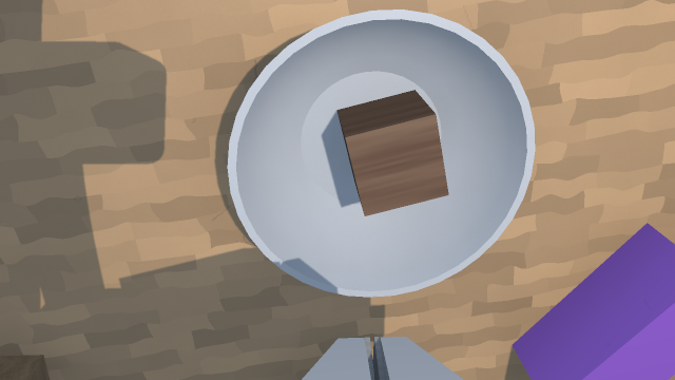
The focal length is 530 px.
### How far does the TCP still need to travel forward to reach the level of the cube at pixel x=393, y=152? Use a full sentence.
Ignoring sideways offset, the cube at pixel x=393, y=152 is ahead of the fingertips along the tool axis by 8.6 cm.

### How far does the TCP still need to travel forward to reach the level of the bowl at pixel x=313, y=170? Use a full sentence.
Ignoring sideways offset, the bowl at pixel x=313, y=170 is ahead of the fingertips along the tool axis by 11.5 cm.

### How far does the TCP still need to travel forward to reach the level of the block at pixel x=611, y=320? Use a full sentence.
Ignoring sideways offset, the block at pixel x=611, y=320 is ahead of the fingertips along the tool axis by 9.3 cm.

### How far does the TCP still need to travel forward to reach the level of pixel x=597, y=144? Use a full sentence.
Ignoring sideways offset, pixel x=597, y=144 is ahead of the fingertips along the tool axis by 12.7 cm.

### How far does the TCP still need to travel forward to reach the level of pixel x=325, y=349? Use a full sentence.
Ignoring sideways offset, pixel x=325, y=349 is ahead of the fingertips along the tool axis by 11.1 cm.

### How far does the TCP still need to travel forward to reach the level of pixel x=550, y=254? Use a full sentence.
Ignoring sideways offset, pixel x=550, y=254 is ahead of the fingertips along the tool axis by 12.2 cm.

